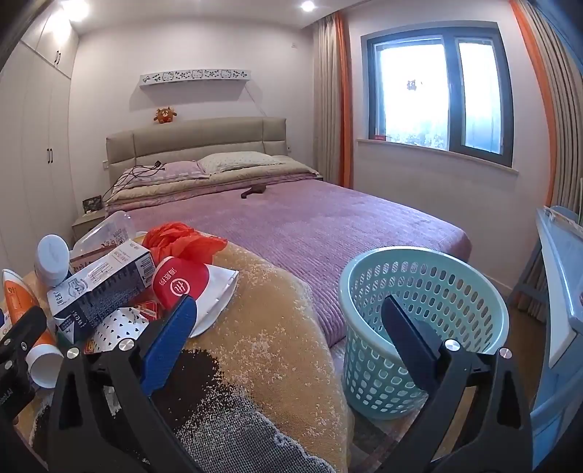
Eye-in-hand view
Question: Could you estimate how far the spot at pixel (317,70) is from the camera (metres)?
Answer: 2.138 m

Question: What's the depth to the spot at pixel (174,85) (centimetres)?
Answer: 159.4 cm

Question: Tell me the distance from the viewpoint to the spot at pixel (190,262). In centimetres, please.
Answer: 22.2 cm

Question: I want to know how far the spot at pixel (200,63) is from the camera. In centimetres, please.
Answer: 160.4 cm

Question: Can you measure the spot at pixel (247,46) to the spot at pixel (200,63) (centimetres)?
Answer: 58.2 cm

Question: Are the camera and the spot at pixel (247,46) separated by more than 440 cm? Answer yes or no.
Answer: no

